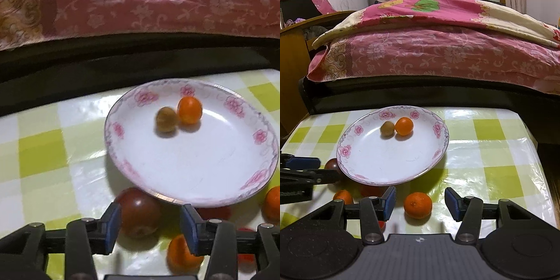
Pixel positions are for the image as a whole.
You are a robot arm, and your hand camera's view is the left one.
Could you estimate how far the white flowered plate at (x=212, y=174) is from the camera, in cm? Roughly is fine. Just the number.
24
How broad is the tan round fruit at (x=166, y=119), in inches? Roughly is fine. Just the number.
1
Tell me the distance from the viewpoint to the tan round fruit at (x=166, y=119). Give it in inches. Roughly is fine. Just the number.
10
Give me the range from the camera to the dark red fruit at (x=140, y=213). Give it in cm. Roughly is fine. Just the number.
18
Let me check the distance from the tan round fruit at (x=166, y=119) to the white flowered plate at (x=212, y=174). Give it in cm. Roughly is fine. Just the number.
8
